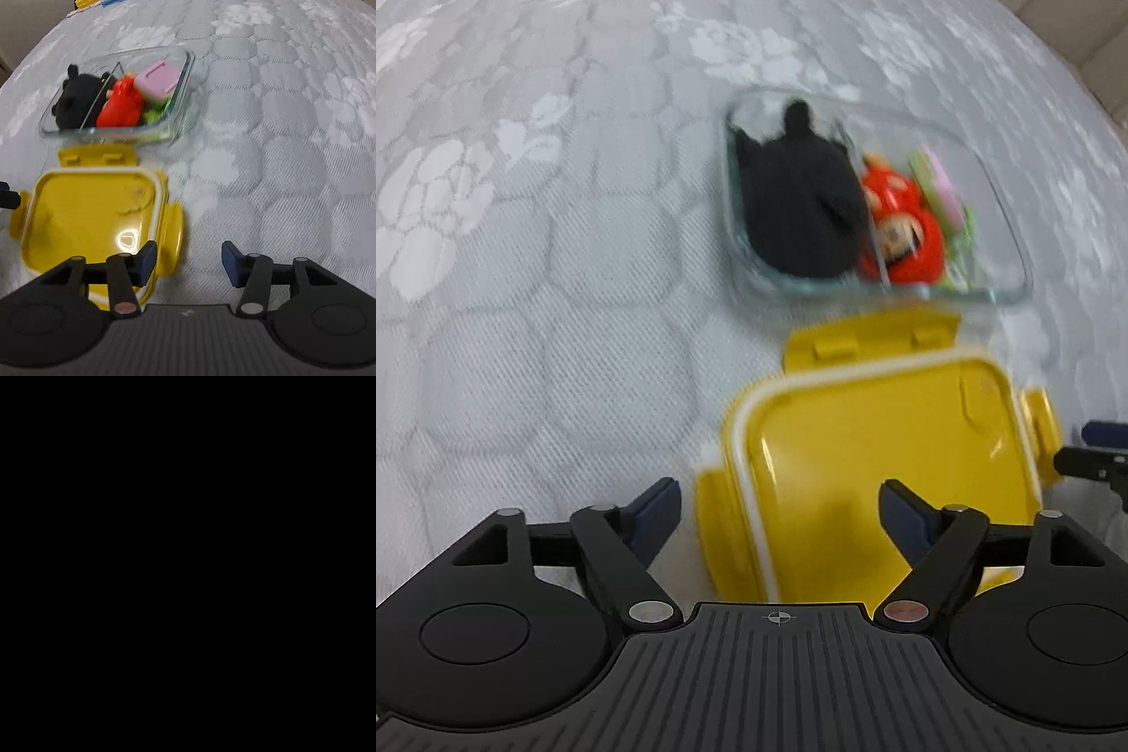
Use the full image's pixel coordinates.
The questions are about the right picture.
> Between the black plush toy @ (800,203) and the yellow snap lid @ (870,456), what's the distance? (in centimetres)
13.0 centimetres
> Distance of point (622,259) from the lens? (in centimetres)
21.6 centimetres
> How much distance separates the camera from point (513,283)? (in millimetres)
197 millimetres
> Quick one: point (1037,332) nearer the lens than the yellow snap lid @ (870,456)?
no
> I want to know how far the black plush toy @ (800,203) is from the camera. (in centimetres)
19.3 centimetres
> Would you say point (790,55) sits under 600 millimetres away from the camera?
yes
